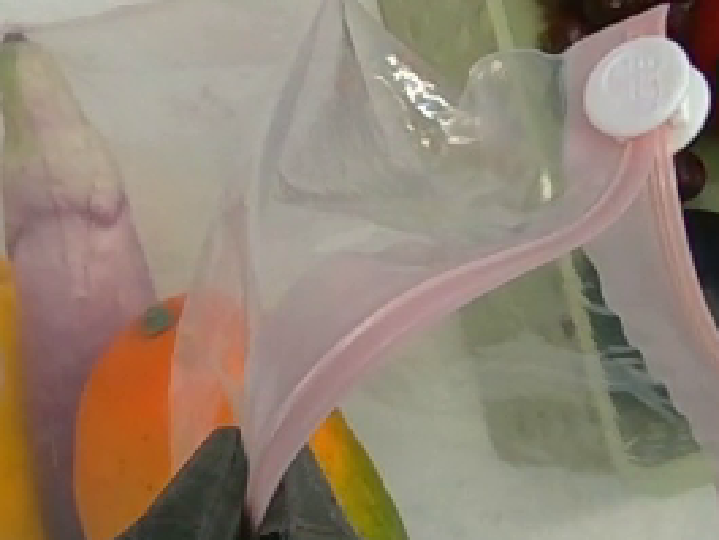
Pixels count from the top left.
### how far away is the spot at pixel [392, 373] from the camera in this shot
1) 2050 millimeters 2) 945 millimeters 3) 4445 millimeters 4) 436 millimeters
4)

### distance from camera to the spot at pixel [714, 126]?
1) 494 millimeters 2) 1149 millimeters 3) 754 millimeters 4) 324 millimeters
1)

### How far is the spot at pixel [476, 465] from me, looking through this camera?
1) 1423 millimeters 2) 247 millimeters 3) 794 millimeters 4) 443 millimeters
4)

